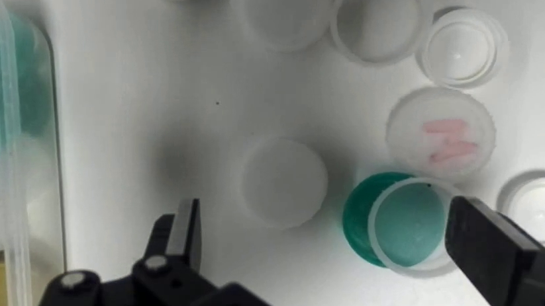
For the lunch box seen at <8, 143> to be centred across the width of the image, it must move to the right.
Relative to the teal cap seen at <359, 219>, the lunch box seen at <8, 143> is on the left in the image.
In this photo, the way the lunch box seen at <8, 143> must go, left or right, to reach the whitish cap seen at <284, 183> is right.
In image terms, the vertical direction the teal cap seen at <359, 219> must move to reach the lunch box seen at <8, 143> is up.
